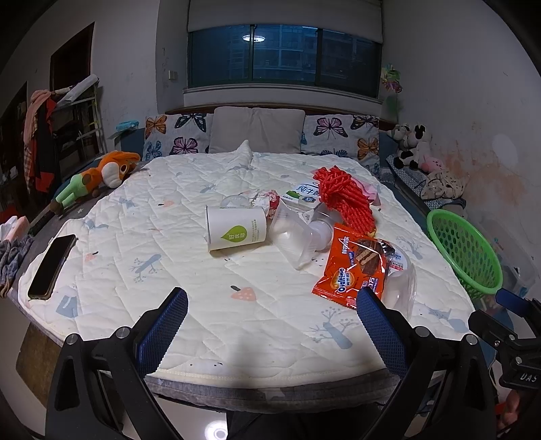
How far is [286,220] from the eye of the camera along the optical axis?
331 millimetres

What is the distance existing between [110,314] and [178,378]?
128 millimetres

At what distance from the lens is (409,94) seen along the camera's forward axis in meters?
1.170

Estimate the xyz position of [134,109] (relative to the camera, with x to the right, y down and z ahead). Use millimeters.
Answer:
(-1131, -1010, 1255)

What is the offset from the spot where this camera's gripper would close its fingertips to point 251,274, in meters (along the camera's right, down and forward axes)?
(-0.024, 0.023, 0.137)

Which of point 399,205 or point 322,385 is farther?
point 399,205

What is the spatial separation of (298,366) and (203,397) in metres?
0.100

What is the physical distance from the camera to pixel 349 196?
0.278m

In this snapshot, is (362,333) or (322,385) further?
(362,333)

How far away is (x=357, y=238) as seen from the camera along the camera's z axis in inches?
10.29

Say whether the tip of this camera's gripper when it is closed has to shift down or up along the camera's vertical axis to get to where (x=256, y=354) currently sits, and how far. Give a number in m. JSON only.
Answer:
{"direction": "down", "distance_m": 0.089}

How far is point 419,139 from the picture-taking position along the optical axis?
1.042 metres

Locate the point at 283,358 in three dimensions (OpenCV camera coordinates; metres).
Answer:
(0.013, 0.127, 0.178)

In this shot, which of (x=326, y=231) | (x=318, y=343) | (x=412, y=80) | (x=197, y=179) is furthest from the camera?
(x=412, y=80)

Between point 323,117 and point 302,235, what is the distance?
1.164 m

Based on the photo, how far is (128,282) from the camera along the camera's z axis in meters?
0.239

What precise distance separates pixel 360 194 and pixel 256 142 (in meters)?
1.056

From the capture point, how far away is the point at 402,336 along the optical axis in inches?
2.45

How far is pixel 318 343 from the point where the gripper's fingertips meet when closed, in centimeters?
11.5

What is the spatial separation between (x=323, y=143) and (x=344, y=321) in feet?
3.931

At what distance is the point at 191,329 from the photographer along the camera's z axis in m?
0.199

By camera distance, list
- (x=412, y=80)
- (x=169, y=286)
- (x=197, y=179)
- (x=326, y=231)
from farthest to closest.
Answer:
(x=412, y=80)
(x=197, y=179)
(x=326, y=231)
(x=169, y=286)

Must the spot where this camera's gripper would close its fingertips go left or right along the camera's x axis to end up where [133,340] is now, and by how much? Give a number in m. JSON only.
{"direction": "left", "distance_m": 0.053}

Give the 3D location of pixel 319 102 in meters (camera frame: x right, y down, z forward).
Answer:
(0.495, -1.262, 1.743)

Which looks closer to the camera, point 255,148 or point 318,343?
point 318,343

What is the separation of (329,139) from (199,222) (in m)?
1.107

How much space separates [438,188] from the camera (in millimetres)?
838
